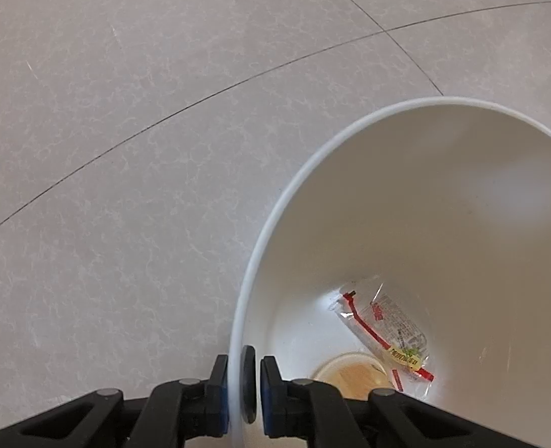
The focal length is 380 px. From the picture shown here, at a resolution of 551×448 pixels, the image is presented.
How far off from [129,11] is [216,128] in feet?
0.96

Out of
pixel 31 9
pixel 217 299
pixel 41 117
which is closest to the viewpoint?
pixel 217 299

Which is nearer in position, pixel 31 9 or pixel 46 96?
pixel 46 96

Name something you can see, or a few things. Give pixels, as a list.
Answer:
- paper cup (352,373)
- white bin (478,219)

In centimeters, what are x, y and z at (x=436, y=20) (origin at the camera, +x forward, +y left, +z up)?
(53.8, -27.8, 35.9)

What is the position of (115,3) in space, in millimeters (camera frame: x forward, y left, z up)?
(519, 258, 386)

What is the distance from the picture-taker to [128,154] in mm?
434

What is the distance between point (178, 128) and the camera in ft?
1.47

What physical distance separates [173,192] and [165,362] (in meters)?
0.19

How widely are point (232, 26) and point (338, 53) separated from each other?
15.7cm

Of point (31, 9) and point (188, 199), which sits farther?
point (31, 9)

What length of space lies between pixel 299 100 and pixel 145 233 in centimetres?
25.0

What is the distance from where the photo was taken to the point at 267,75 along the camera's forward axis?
0.48 meters

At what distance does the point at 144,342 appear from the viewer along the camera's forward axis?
37.2 cm

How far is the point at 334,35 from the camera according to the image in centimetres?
50.7

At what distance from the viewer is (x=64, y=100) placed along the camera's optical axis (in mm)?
458

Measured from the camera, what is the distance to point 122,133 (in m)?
0.44

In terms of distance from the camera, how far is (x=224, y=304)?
388 millimetres
